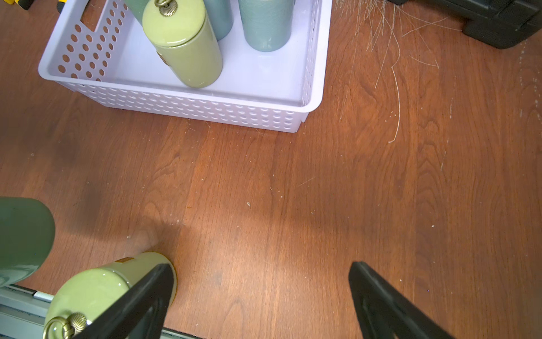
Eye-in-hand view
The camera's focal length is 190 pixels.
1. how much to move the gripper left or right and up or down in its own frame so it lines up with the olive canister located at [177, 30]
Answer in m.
0.099 meters to the left, then 0.122 meters up.
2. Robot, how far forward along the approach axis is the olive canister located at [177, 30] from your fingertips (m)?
Approximately 0.195 meters.
